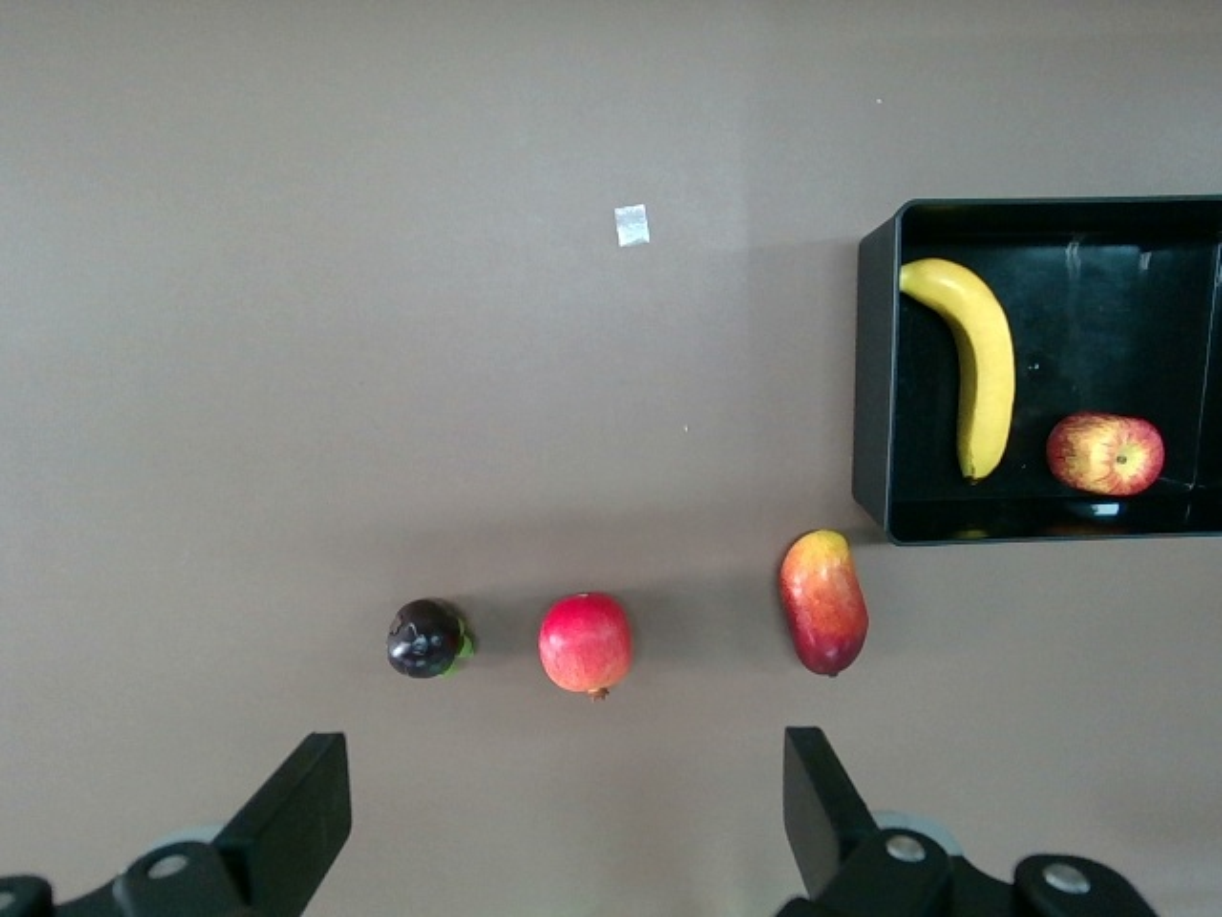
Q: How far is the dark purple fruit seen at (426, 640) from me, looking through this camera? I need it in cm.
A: The camera is 58.5 centimetres from the dark purple fruit seen at (426, 640).
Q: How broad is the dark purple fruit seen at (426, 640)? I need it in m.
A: Probably around 0.060 metres.
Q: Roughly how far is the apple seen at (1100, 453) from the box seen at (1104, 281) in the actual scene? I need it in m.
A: About 0.152 metres.
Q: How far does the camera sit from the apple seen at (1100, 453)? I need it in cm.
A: Depth: 56.4 centimetres.
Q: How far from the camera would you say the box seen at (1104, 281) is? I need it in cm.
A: Maybe 60.6 centimetres.
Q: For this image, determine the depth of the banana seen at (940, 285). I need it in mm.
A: Approximately 569 millimetres.
